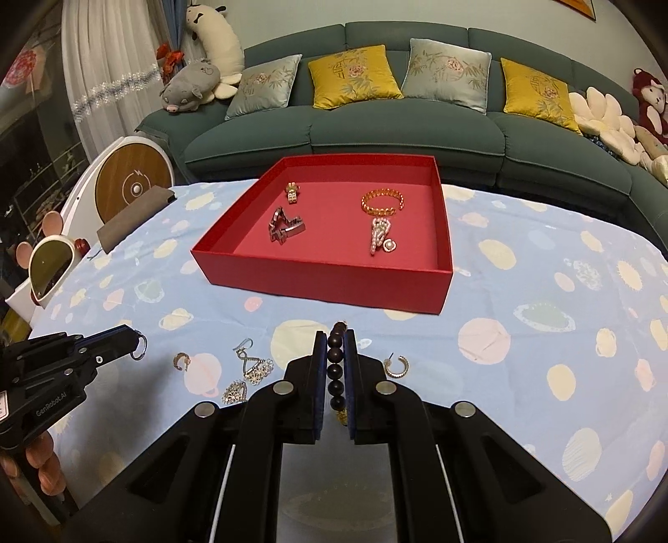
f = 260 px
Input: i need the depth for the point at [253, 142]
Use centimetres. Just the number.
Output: 92.0
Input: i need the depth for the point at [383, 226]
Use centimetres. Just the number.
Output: 28.4
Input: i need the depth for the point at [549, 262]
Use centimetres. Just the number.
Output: 22.0
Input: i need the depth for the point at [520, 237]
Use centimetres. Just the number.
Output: 25.6
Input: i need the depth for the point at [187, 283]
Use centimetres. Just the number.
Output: 27.3
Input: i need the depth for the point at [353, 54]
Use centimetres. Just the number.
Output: 95.7
